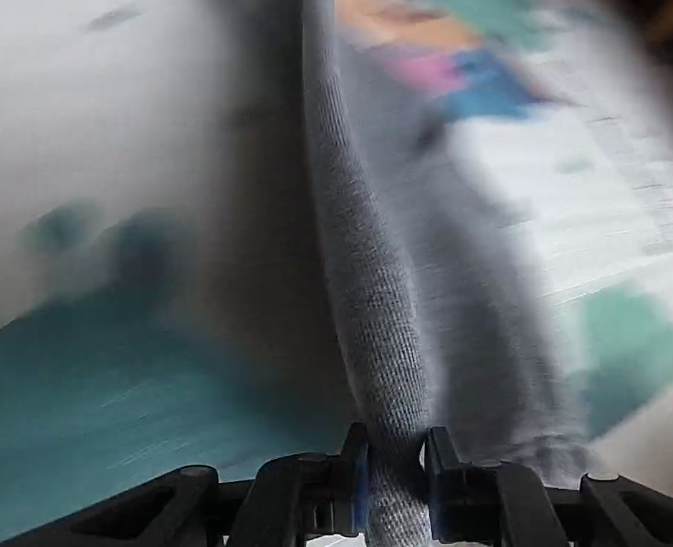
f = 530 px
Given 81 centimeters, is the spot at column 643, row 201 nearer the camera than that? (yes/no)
yes

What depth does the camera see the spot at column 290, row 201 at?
30 centimeters

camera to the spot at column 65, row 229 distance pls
24 centimeters

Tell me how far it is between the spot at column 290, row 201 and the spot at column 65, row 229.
12 centimeters

